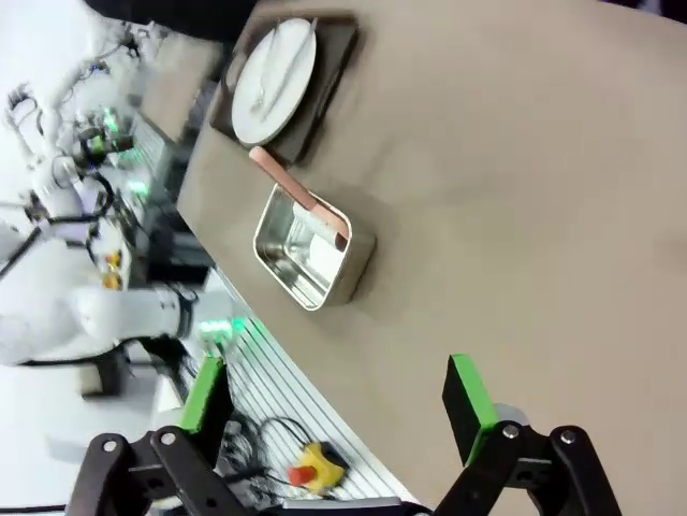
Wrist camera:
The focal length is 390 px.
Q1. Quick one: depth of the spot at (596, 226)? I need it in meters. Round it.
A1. I'd estimate 0.30 meters.

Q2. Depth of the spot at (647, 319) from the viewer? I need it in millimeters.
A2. 259 millimeters from the camera.

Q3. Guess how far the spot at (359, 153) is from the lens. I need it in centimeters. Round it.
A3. It's 52 centimeters away.

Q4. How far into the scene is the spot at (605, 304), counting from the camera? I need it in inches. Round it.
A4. I'd estimate 11 inches.

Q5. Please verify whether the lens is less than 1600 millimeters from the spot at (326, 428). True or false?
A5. true

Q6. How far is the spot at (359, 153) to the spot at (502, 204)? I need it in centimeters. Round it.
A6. About 22 centimeters apart.

